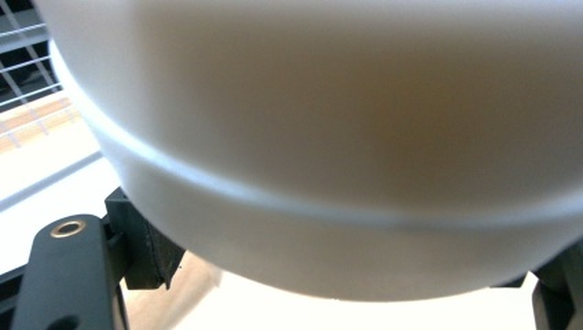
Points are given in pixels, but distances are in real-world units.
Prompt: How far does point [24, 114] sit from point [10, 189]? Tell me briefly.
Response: From point [10, 189] to point [24, 114] it is 140 mm.

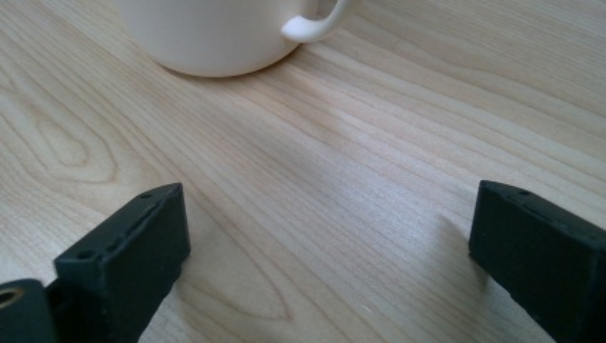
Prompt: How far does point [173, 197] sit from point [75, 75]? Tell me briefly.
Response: From point [75, 75] to point [173, 197] it is 99 mm.

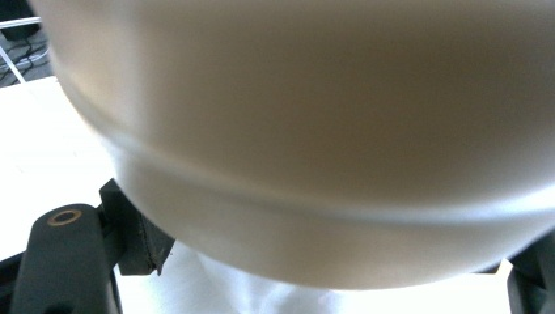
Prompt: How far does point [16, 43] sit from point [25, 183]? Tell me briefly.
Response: From point [25, 183] to point [16, 43] it is 1651 mm.

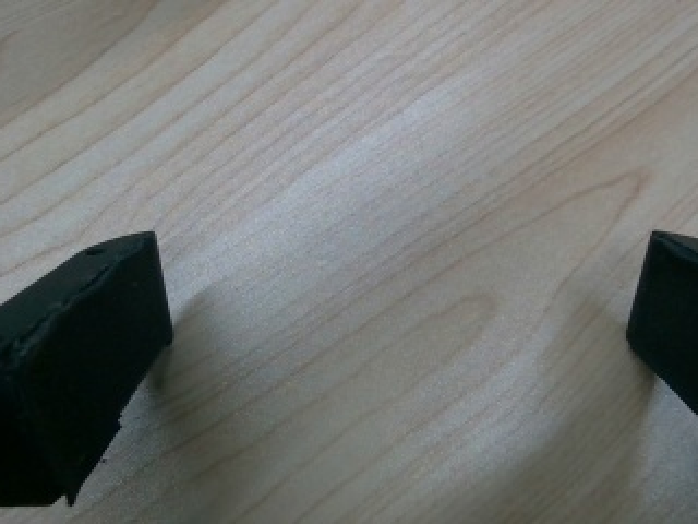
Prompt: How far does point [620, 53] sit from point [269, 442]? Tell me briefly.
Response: From point [269, 442] to point [620, 53] it is 129 mm.

